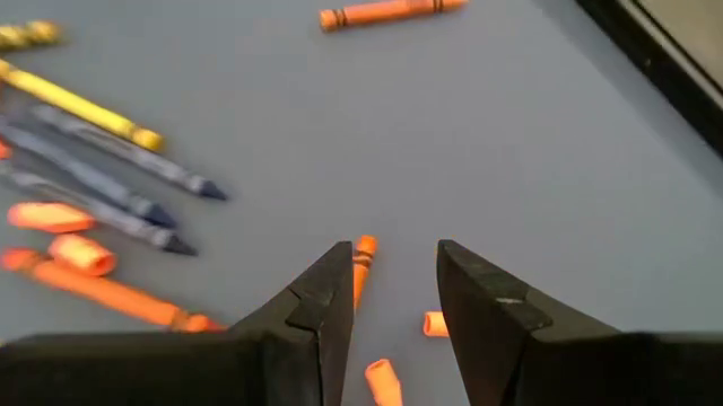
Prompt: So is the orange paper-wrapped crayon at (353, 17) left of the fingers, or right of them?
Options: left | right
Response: left

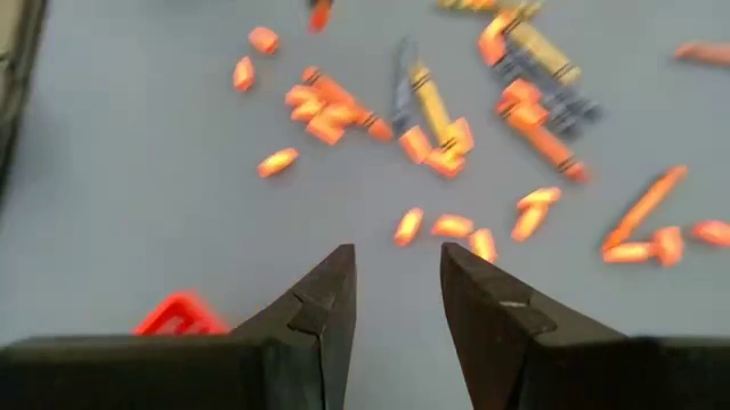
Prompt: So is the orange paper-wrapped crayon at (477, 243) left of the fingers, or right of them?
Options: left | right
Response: right

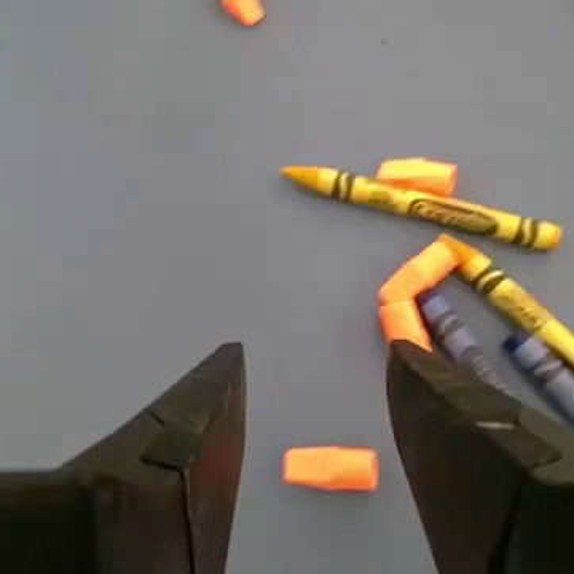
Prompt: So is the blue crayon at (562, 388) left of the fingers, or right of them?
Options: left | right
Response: right

